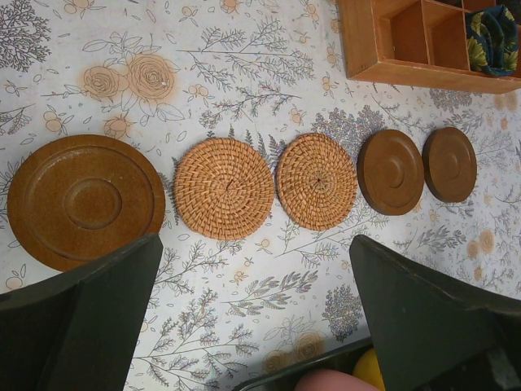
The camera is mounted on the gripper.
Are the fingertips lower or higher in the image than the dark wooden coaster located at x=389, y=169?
lower
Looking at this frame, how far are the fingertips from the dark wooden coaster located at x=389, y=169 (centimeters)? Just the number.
30.4
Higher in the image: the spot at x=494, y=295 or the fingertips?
the fingertips
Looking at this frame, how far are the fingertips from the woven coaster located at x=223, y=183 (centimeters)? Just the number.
15.6
